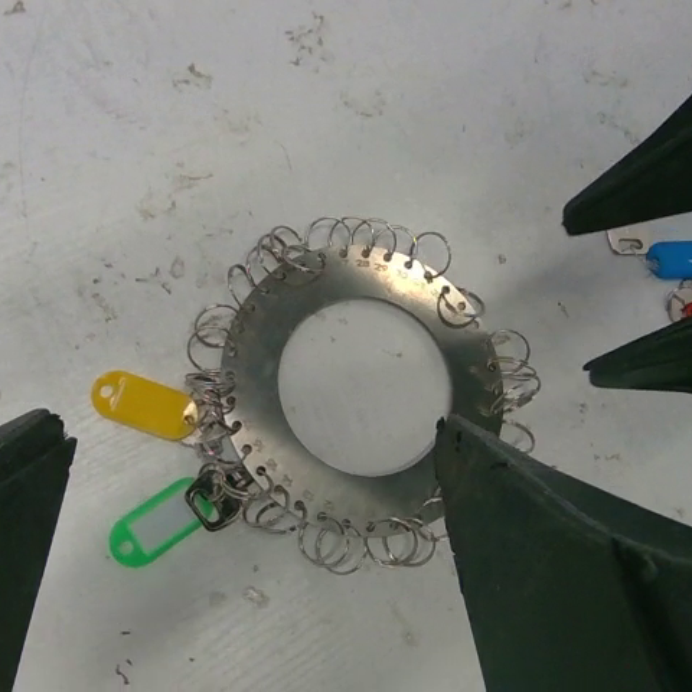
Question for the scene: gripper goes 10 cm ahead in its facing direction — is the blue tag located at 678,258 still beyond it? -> Yes
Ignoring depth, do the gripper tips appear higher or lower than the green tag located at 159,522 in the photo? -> Higher
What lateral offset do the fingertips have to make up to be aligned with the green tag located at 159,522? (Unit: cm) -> Left 4.3 cm
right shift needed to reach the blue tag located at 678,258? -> Yes
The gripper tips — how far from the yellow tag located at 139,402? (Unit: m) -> 0.141 m
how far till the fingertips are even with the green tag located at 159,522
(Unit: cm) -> 3.3 cm
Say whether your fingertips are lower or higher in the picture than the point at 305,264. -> Lower
